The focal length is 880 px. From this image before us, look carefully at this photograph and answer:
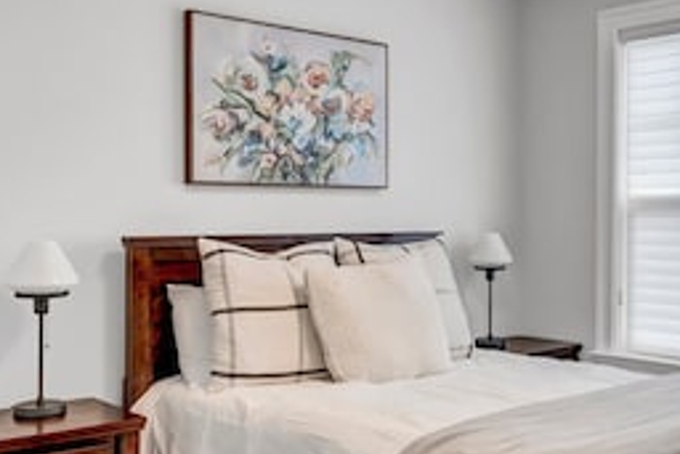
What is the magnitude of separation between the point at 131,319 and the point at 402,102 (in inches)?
64.5

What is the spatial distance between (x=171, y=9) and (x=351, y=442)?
187cm

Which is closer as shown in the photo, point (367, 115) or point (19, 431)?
point (19, 431)

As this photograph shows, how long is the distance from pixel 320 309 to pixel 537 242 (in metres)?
1.82

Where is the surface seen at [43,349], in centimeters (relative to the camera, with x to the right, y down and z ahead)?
(-96, 40, 310)

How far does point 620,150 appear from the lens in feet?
13.7

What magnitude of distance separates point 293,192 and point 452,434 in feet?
5.77

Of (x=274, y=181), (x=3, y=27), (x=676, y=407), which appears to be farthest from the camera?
(x=274, y=181)

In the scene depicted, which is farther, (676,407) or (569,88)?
(569,88)

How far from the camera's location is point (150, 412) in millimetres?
3194

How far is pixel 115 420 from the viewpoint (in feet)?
9.29

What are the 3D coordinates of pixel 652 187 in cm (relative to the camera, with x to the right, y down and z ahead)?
(150, -19, 406)

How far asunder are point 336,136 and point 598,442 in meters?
2.09

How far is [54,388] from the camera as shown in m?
3.20

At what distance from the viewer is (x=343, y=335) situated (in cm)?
310

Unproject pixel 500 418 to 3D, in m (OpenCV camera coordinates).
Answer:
(0.45, 0.53, 2.40)

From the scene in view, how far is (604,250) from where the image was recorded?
422 cm

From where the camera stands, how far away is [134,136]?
132 inches

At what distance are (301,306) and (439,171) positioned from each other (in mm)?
1394

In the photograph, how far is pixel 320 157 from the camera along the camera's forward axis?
3847mm

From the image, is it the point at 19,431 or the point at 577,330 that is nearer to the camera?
the point at 19,431

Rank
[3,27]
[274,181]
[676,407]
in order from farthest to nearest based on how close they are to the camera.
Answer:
[274,181] → [3,27] → [676,407]

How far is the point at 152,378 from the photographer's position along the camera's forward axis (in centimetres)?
331
